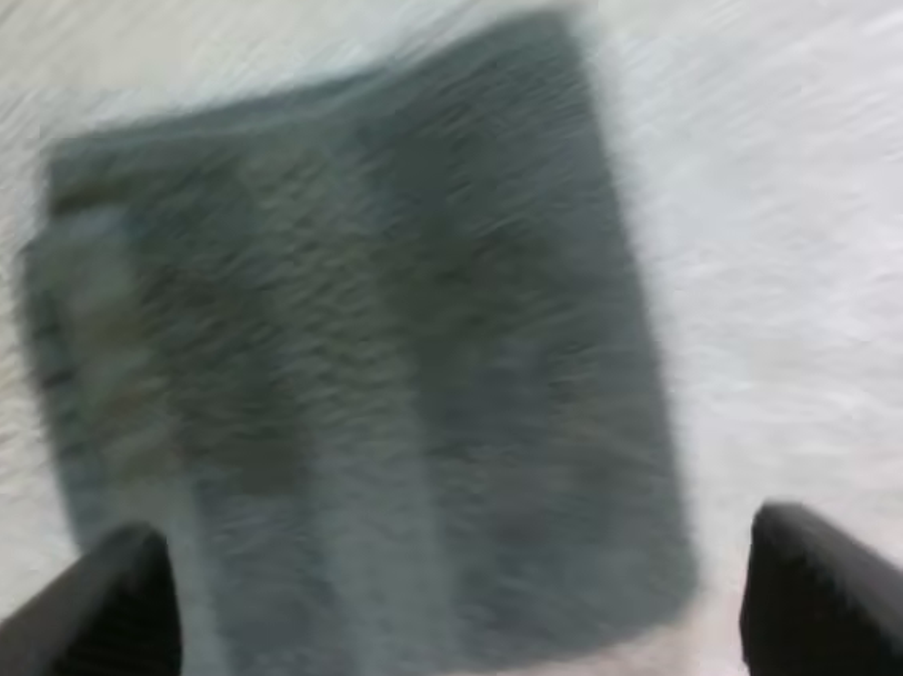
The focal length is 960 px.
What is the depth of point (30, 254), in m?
0.25
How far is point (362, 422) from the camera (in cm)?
25.8
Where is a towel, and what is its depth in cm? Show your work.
Position in the image: (340, 335)
Edge pixels: (61, 472), (647, 322)
Apparent size = √((647 − 61)² + (472 − 322)²) = 605 px
Real size ≈ 16.1 cm
Depth = focal length × real size ÷ apparent size = 960 × 16.1 ÷ 605 = 25.5 cm
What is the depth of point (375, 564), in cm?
25.9
